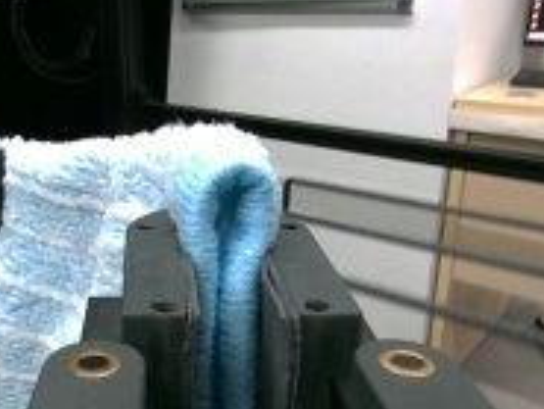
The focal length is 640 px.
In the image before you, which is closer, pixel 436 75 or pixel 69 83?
pixel 436 75

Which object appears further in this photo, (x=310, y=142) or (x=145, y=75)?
(x=145, y=75)

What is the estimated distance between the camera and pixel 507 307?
2042 mm

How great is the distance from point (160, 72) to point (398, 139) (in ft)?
2.320

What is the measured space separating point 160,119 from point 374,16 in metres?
0.539

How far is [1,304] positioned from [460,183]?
1412mm

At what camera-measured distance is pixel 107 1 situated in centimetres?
148.3

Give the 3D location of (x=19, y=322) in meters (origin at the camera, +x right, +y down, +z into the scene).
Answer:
(-0.071, 0.033, 0.169)

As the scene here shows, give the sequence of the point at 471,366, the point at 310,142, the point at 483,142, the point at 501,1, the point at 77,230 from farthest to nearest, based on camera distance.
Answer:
the point at 471,366 > the point at 501,1 > the point at 483,142 > the point at 310,142 > the point at 77,230

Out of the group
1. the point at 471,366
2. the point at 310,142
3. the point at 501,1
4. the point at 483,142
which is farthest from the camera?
the point at 471,366

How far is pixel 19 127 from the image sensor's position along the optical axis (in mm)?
1502

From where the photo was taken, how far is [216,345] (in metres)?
0.094

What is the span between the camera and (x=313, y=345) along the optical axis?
2.95 inches

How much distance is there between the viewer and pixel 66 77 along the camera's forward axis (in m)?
1.574

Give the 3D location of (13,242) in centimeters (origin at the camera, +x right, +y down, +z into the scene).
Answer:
(-7.4, 1.1, 17.3)

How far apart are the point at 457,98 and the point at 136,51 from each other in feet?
2.419

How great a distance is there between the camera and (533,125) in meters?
1.340

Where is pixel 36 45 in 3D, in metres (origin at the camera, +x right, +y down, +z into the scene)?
(-0.573, -0.390, 1.492)

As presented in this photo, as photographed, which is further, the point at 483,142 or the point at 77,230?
the point at 483,142

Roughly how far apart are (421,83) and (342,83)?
184 mm

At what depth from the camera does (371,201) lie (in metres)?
1.613

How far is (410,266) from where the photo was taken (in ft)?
5.250

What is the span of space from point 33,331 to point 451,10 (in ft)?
4.454
